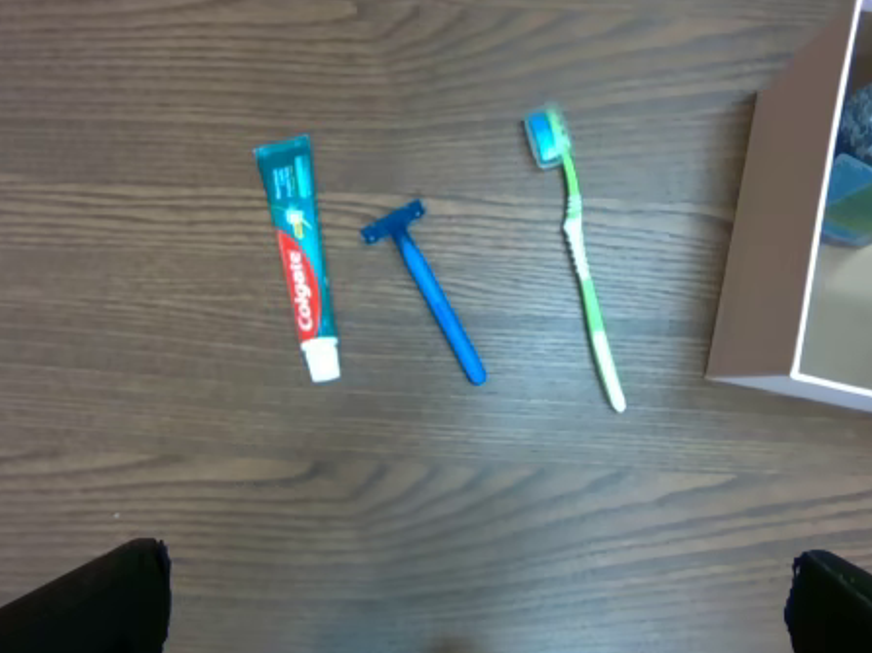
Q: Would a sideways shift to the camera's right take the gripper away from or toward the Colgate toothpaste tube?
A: Away from
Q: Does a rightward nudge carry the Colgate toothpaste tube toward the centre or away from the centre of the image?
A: Toward the centre
